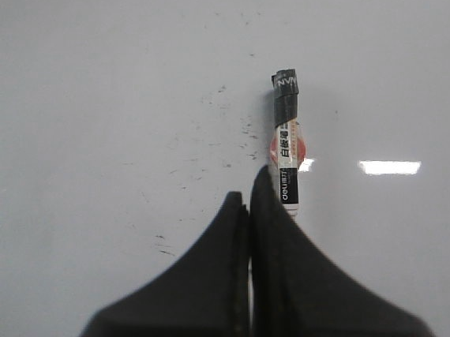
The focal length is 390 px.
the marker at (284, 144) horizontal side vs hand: right
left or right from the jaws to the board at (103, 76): left
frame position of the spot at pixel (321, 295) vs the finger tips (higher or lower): lower
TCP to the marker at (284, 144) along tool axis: 19 centimetres
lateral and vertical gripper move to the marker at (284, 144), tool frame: 3 centimetres right, 5 centimetres down
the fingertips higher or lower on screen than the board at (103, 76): lower
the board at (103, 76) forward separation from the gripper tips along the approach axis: 25 centimetres
